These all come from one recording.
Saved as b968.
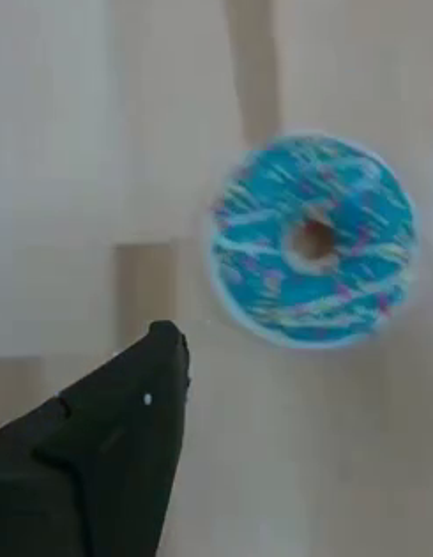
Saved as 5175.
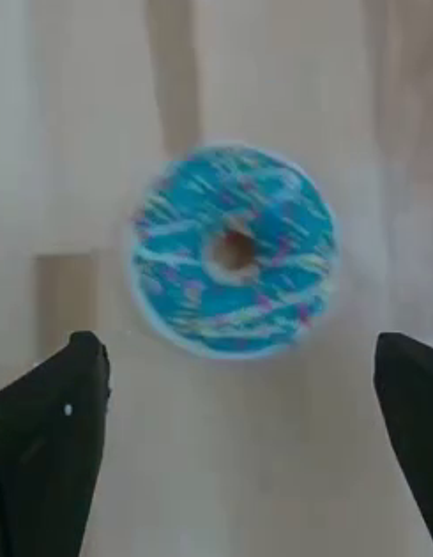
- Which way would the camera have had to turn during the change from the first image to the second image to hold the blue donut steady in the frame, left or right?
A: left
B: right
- A
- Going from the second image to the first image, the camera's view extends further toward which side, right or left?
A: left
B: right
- A
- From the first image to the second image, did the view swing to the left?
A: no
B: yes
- A
